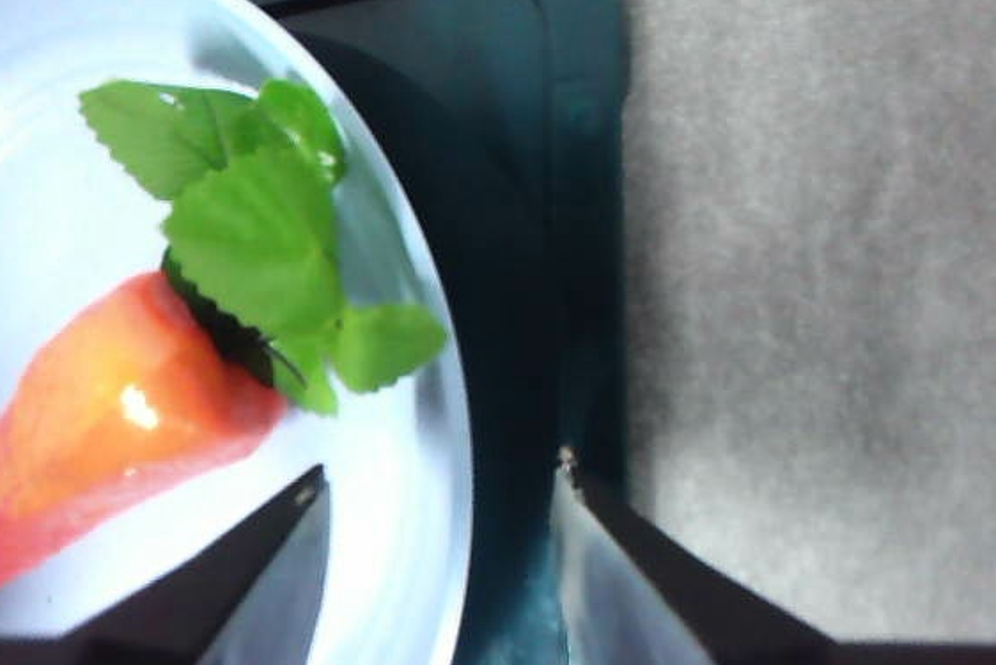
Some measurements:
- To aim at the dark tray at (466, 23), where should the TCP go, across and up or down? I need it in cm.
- Right 0.4 cm, up 7.2 cm.
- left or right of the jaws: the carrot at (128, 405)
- Left.
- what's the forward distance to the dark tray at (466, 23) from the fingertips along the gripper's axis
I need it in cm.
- 5.4 cm.
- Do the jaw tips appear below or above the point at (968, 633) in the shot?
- Above.
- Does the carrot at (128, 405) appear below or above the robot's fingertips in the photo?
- Above.
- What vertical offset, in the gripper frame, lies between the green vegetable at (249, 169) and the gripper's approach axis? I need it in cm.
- Up 5.3 cm.
